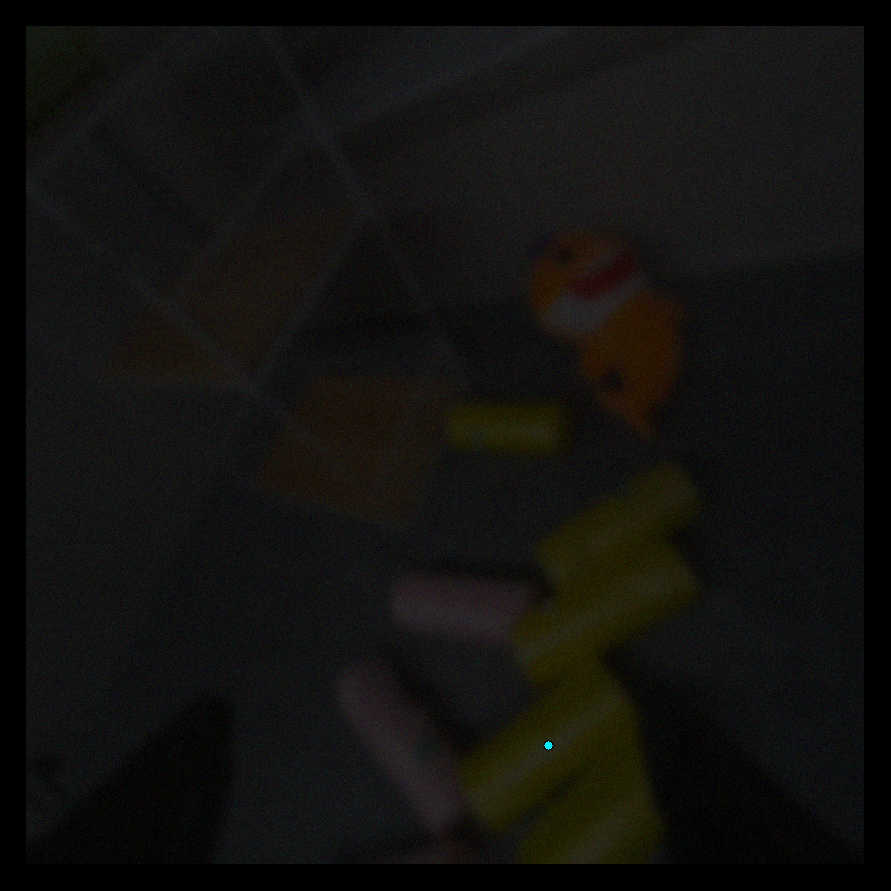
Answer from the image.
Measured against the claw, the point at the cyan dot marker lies right.
